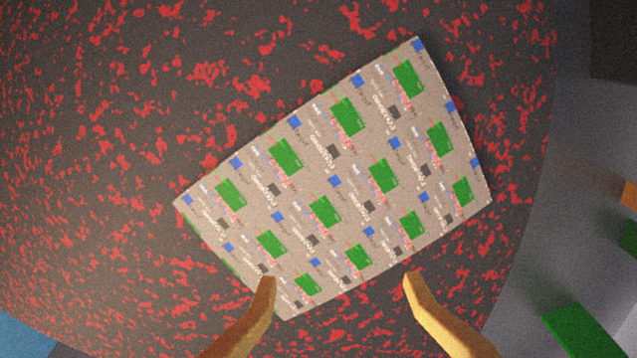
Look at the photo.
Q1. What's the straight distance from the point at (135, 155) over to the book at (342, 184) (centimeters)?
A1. 17.9 centimeters or so.

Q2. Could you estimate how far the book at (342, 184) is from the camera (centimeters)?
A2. Close to 21.4 centimeters.

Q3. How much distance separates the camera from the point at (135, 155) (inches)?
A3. Roughly 8.2 inches.

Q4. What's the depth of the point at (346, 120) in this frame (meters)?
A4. It's roughly 0.198 meters from the lens.

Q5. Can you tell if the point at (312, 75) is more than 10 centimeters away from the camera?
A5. yes

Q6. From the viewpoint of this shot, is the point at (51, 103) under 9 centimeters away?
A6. no

